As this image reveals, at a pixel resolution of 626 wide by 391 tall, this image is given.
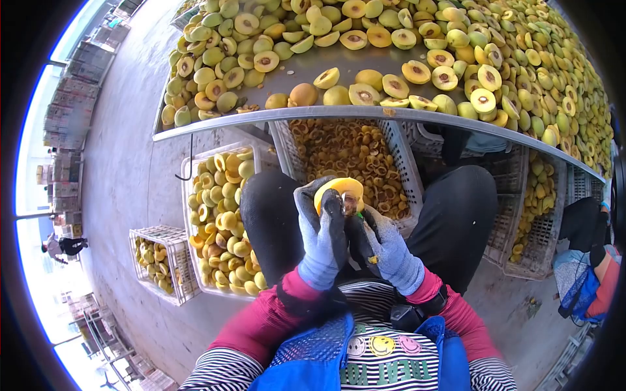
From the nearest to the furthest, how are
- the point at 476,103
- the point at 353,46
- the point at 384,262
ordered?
1. the point at 384,262
2. the point at 476,103
3. the point at 353,46

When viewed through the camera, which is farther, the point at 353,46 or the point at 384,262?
the point at 353,46

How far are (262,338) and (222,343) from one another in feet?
0.218

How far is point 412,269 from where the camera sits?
246 millimetres

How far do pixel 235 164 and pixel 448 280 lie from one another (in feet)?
2.136

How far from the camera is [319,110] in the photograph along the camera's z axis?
1.113ft

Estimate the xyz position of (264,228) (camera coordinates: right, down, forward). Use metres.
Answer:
(-0.104, 0.050, 0.349)

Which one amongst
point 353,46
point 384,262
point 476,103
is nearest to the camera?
point 384,262

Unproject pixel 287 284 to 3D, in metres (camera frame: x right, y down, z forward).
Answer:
(-0.049, 0.117, 0.262)

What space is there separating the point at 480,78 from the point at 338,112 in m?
0.342

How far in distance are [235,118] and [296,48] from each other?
21.9cm

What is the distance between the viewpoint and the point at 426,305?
0.784 ft

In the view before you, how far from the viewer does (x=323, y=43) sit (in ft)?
1.182

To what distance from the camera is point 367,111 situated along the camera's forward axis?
0.323 metres

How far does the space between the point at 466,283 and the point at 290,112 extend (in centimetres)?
48.0

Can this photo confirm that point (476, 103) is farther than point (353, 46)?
No

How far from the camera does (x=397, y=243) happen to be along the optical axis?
0.790ft

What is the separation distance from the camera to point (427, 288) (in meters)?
0.238

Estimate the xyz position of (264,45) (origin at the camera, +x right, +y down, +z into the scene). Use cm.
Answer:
(-14.4, -38.3, 36.9)

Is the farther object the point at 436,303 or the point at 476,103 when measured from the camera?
the point at 476,103

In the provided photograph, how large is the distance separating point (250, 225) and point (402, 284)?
281 millimetres

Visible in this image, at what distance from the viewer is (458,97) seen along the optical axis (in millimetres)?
356

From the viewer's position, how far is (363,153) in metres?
0.687
